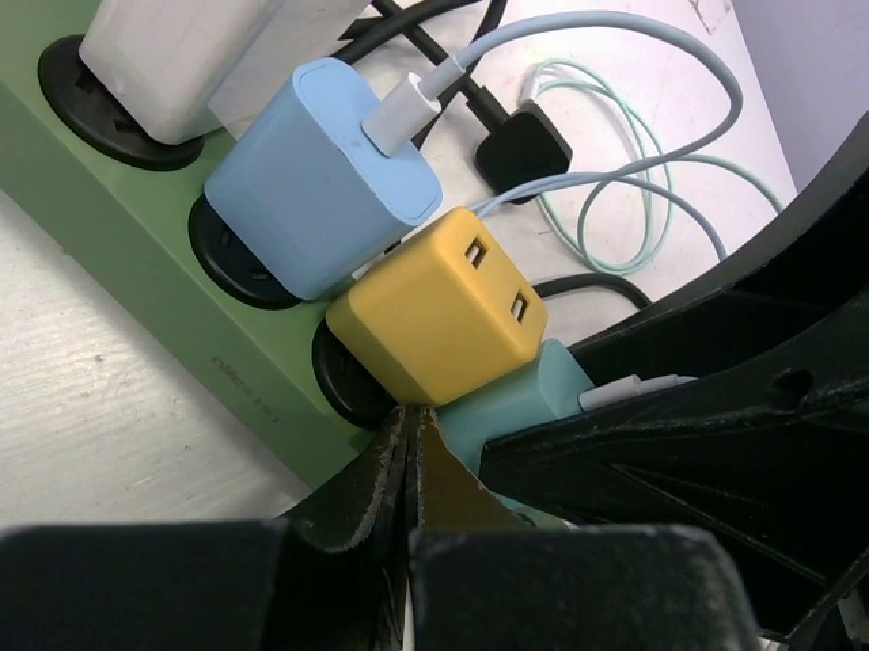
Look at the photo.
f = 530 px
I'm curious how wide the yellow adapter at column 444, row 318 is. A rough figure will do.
48 millimetres

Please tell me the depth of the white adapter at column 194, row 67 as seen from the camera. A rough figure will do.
111 millimetres

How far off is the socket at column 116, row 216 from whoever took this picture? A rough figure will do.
123 millimetres

